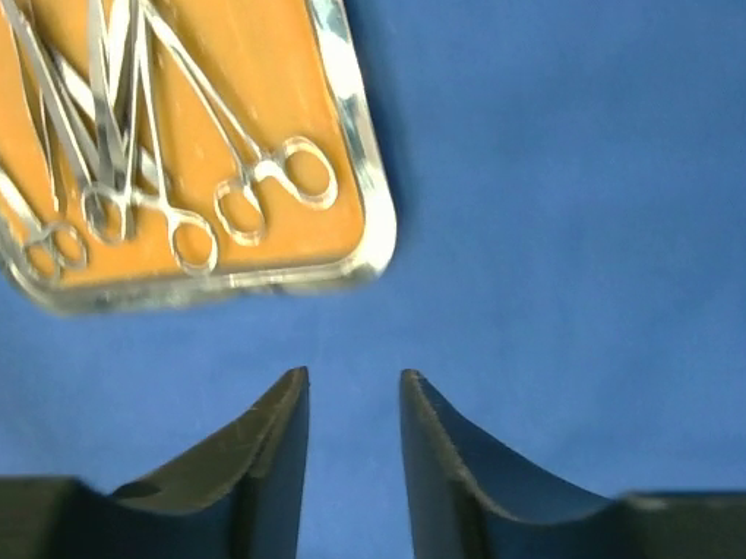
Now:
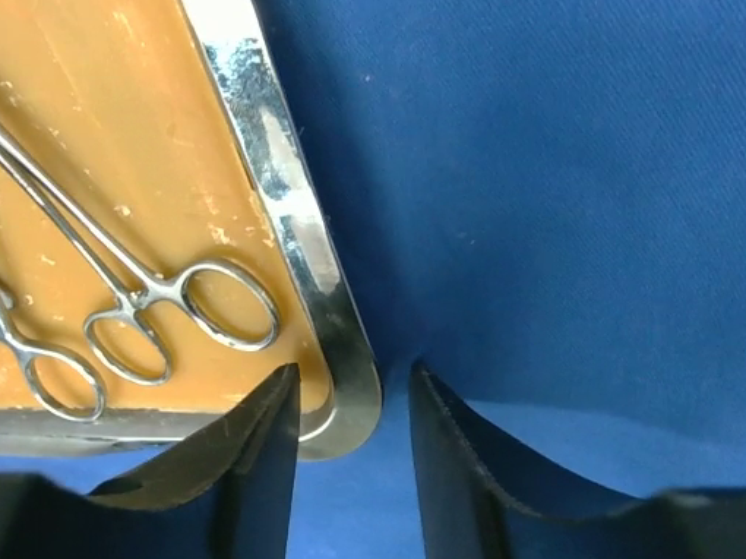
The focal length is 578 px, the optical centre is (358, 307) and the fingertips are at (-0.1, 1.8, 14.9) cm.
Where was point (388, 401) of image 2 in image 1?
[400, 242]
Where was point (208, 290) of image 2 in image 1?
[294, 162]
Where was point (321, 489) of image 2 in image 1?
[349, 319]
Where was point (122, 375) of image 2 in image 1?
[232, 236]
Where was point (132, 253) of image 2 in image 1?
[252, 136]
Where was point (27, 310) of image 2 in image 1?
[179, 188]
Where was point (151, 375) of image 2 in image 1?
[251, 234]
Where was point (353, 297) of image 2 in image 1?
[381, 164]
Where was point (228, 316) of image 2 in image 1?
[306, 182]
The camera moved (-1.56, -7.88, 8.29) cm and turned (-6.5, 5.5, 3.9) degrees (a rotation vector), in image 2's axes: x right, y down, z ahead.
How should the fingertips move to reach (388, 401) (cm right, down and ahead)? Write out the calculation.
Same point in image 1: (400, 242)
Lens distortion: small
Without the rotation = (400, 242) rotated by (6.5, -5.5, -3.9) degrees = (338, 174)
Parallax in y = 174 - 401 = -227 px
Pixels from centre = 174 - 307 = -133 px
Depth = (focal length * move down - pixels from centre * move ahead) / parallax = (578 * (-7.88) - (-133) * 8.29) / (-227) = (-4554.64 - (-1102.57)) / (-227) = -3452.07 / (-227) = 15.2 cm
Right of the camera = (x - centre x) * depth / focal length = (388 - 358) * 15.2 / 578 = 0.8 cm
Down from the camera = (y - centre y) * depth / focal length = (401 - 307) * 15.2 / 578 = 2.5 cm
Offset = (right, down, depth) - fingertips = (0.8, 2.5, 15.2) - (-0.1, 1.8, 14.9) = (0.9, 0.7, 0.3) cm
If I closed now, would that point be between the fingertips? yes
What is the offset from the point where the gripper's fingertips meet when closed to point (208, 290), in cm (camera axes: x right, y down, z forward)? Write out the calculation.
Same point in image 1: (294, 162)
Lens distortion: small
Without the rotation = (294, 162) rotated by (6.5, -5.5, -3.9) degrees = (221, 94)
Parallax in y = 94 - 290 = -196 px
Pixels from centre = 94 - 307 = -213 px
Depth = (focal length * move down - pixels from centre * move ahead) / parallax = (578 * (-7.88) - (-213) * 8.29) / (-196) = (-4554.64 - (-1765.77)) / (-196) = -2788.87 / (-196) = 14.2 cm
Right of the camera = (x - centre x) * depth / focal length = (208 - 358) * 14.2 / 578 = -3.7 cm
Down from the camera = (y - centre y) * depth / focal length = (290 - 307) * 14.2 / 578 = -0.4 cm
Offset = (right, down, depth) - fingertips = (-3.7, -0.4, 14.2) - (-0.1, 1.8, 14.9) = (-3.6, -2.2, -0.7) cm
If I closed now, would that point be between the fingertips? no
